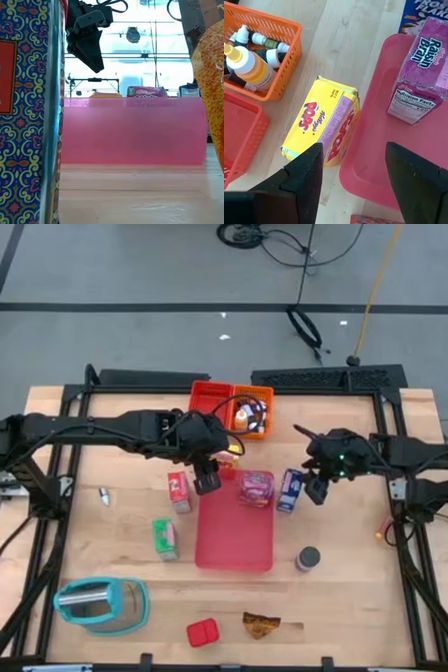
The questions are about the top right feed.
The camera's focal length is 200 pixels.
(1) what's the forward distance to the yellow box seen at (x=322, y=128) from the fingertips along the approach axis
Solution: 5cm
(2) left or right to line up w/ the yellow box seen at (x=322, y=128)?
Solution: left
